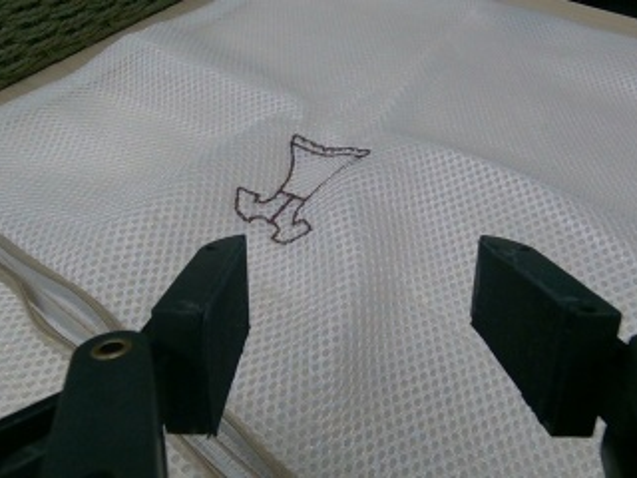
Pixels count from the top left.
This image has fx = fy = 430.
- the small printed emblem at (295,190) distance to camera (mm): 225
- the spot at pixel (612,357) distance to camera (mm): 69
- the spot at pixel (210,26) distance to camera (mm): 334
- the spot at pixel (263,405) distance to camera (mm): 158
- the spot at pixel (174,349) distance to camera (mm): 71
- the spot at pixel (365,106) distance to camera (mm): 274
